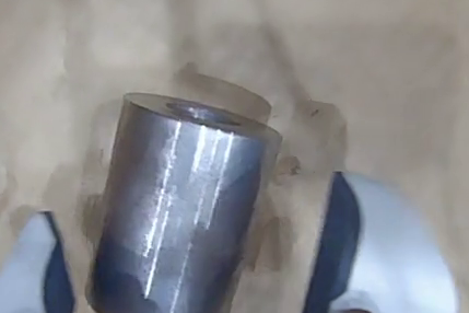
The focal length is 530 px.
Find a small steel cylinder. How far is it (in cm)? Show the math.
Location: (183, 213)
Edge pixels: (103, 189), (252, 228)
Apparent size = √((252 − 103)² + (228 − 189)²) = 154 px
True size ≈ 3.1 cm
Depth = focal length × true size ÷ apparent size = 530 × 3.1 ÷ 154 = 10.7 cm
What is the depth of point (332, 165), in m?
0.14
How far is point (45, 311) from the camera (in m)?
0.10
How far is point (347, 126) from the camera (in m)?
0.14
